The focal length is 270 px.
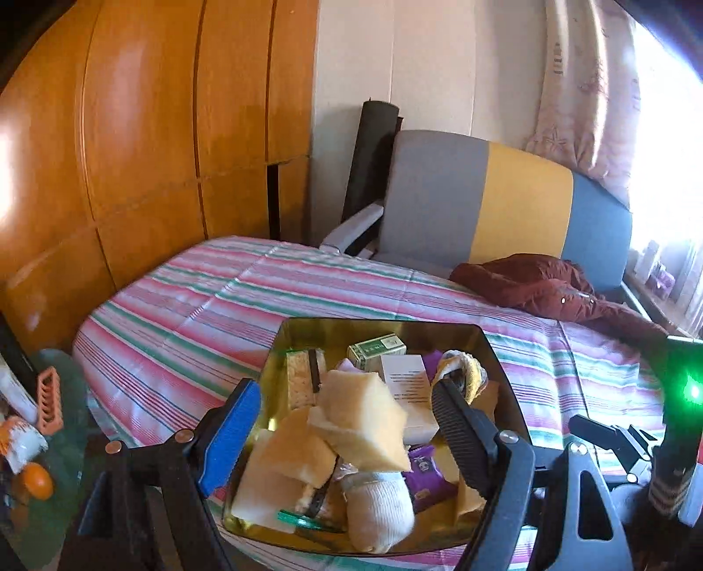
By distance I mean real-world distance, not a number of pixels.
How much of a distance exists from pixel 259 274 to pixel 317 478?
0.44 m

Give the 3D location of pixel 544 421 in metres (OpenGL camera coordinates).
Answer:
(0.261, -0.151, -0.261)

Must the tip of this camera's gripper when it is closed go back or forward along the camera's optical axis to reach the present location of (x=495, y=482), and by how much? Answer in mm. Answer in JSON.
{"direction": "back", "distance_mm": 75}

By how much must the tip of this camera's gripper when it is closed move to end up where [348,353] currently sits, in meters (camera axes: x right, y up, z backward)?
(0.004, -0.024, -0.208)

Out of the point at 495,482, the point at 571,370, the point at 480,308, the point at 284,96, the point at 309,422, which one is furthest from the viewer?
the point at 284,96

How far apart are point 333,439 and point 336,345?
196mm

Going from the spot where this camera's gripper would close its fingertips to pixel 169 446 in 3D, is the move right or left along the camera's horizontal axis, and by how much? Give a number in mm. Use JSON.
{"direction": "left", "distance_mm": 57}

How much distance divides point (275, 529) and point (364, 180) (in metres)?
1.15

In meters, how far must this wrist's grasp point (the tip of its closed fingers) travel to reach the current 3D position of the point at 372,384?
0.07

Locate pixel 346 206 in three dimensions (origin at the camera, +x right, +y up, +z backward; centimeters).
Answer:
(0.4, 44.8, -115.4)

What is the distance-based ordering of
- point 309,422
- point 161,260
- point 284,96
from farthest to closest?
point 284,96, point 161,260, point 309,422

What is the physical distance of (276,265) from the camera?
56.4 centimetres

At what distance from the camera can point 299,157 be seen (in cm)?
118.0

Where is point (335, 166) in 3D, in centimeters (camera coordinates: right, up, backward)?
(-5.5, 73.3, -128.1)

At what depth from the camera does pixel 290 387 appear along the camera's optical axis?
0.29 meters

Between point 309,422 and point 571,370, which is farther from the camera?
point 571,370

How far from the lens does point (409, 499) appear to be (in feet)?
0.58

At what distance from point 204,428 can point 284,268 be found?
1.634ft

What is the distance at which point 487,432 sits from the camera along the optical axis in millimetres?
74

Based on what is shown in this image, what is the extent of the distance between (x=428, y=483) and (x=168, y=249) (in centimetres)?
84.5

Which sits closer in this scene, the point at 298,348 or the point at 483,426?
the point at 483,426

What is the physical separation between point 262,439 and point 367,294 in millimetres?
317

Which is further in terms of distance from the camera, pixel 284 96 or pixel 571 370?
pixel 284 96

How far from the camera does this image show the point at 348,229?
2.609 ft

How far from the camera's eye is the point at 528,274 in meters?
0.50

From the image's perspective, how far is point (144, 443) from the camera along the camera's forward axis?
0.721 feet

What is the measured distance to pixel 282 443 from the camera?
0.19 m
